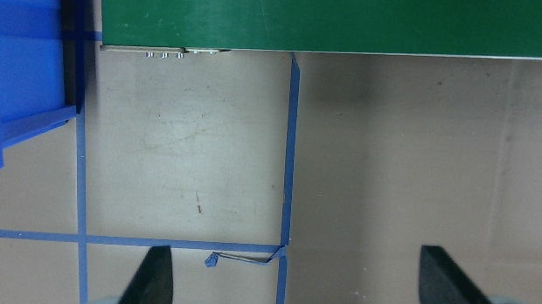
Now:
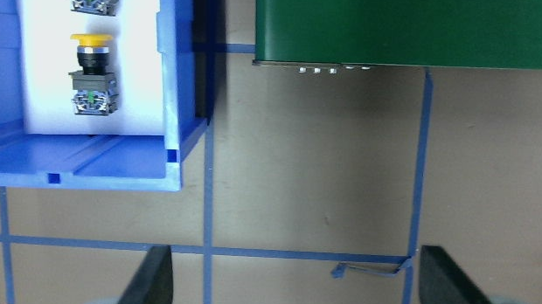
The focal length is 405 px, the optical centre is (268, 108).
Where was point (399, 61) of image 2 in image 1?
[241, 46]
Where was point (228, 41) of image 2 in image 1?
[96, 29]
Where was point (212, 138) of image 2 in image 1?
[84, 125]
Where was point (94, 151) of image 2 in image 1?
out of view
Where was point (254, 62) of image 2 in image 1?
[102, 47]
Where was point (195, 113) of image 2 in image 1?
[64, 100]
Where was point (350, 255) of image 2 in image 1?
[224, 244]
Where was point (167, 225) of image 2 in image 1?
[41, 213]
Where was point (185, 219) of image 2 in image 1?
[59, 207]
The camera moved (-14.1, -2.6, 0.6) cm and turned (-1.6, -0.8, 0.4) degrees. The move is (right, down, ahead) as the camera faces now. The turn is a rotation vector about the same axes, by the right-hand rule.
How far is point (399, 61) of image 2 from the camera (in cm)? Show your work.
Match in image 1: (241, 46)
Lens distortion: small
Without the rotation = (241, 46) rotated by (1.6, 0.8, -0.4) degrees = (246, 35)
Disparity in x = 246 − 399 = -153 px
Pixels from centre = 246 − 268 = -22 px
Depth = (focal length × move right − pixels from centre × move ahead) / disparity = (405 × (-14.1) − (-22) × 0.6) / (-153) = (-5710.5 − (-13.2)) / (-153) = -5697.3 / (-153) = 37.2 cm
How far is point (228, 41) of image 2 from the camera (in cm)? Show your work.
Match in image 1: (96, 29)
Lens distortion: small
Without the rotation = (96, 29) rotated by (1.6, 0.8, -0.4) degrees = (101, 19)
Disparity in x = 101 − 228 = -127 px
Pixels from centre = 101 − 268 = -167 px
Depth = (focal length × move right − pixels from centre × move ahead) / disparity = (405 × (-14.1) − (-167) × 0.6) / (-127) = (-5710.5 − (-100.2)) / (-127) = -5610.3 / (-127) = 44.2 cm
